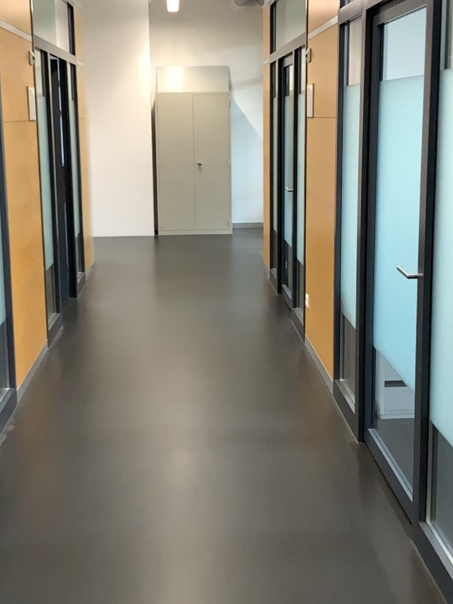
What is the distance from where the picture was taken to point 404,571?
9.62ft

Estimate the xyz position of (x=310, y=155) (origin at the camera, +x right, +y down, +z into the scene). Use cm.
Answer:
(52, -90, 491)

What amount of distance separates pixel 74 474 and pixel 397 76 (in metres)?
2.76

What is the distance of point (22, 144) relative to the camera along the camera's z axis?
4.46 m

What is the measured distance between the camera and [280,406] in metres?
4.54

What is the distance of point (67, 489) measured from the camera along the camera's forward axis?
355cm

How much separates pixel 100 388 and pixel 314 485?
66.7 inches

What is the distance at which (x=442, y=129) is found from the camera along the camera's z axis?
2720 millimetres

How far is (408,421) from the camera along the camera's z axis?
414 centimetres

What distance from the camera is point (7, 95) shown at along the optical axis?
13.7 feet

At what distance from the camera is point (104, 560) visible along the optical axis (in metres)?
3.00

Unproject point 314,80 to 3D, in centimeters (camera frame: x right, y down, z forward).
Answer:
(53, -132, 471)

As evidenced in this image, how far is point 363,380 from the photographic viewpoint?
425cm

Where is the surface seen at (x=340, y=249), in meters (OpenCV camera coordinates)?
(0.63, -0.29, 4.40)

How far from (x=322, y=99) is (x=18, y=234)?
1936 mm
